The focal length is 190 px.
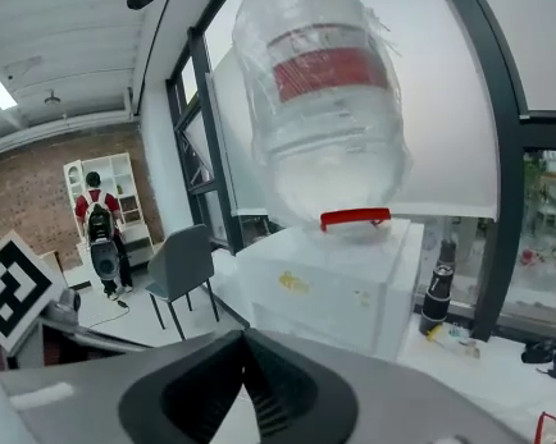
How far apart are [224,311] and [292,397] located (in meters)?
1.626

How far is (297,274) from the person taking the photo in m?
0.268

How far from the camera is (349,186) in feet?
0.858

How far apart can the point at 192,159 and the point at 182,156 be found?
14.5cm

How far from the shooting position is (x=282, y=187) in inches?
12.26

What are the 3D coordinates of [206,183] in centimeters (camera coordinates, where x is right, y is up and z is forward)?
(-69.6, 39.2, 182.8)

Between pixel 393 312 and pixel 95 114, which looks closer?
pixel 393 312

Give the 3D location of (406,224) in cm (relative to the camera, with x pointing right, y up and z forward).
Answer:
(25.1, -0.2, 35.6)

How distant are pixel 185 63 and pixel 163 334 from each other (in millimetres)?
2807

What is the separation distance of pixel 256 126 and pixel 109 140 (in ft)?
11.577

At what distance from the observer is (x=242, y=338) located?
9.2 cm

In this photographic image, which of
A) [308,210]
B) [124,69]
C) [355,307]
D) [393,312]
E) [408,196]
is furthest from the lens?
[124,69]

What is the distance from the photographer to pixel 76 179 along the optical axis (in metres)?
1.871

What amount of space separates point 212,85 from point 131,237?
2373 mm

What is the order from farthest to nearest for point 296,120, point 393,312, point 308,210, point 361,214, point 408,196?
point 408,196
point 308,210
point 361,214
point 296,120
point 393,312

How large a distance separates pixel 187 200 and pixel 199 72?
148.9cm

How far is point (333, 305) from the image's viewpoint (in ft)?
0.781

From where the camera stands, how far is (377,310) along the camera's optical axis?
0.203 m

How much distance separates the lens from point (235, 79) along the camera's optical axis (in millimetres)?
1228

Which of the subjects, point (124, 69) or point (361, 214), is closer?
point (361, 214)

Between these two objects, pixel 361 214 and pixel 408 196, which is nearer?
pixel 361 214

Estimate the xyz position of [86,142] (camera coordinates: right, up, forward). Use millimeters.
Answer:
(-2928, 1347, 2063)

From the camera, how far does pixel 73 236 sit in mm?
1986
